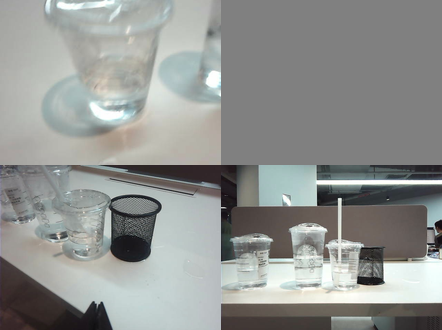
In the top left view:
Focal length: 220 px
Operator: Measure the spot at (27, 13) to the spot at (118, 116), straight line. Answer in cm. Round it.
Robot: Roughly 32 cm.
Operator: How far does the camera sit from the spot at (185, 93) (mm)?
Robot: Roughly 260 mm.
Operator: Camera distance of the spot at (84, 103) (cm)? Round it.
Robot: Roughly 26 cm.
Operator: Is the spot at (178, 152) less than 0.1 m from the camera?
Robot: Nope.
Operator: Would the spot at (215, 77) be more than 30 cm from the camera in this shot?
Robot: Nope.
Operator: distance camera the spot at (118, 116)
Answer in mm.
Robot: Roughly 221 mm.
